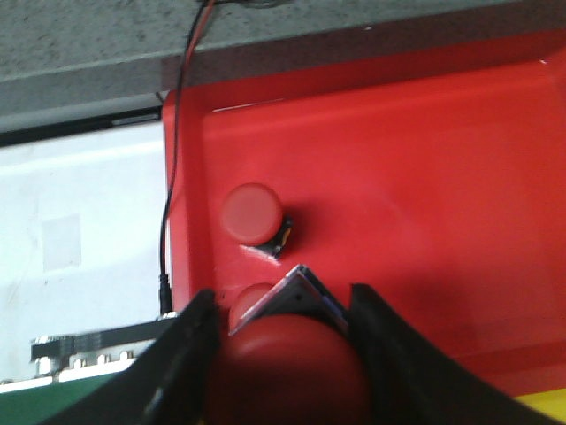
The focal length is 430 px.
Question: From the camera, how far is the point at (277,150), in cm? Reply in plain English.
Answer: The camera sees the point at (277,150) at a depth of 35.2 cm.

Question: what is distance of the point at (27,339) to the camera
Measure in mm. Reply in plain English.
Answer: The estimated depth of the point at (27,339) from the camera is 324 mm.

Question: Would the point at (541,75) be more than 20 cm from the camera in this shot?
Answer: yes

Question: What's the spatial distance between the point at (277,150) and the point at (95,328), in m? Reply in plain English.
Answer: Going straight from the point at (277,150) to the point at (95,328) covers 0.192 m.

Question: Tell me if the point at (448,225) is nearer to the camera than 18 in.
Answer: yes

